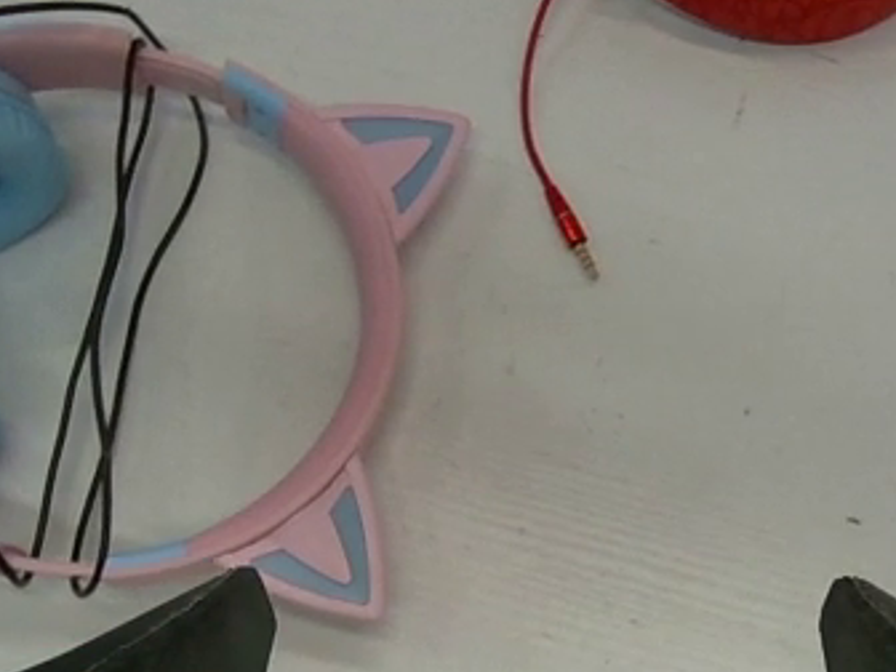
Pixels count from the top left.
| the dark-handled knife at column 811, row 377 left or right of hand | No dark-handled knife in this image. |
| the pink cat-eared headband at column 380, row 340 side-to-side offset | Left 6.1 centimetres. |
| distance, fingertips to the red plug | 23.6 centimetres. |
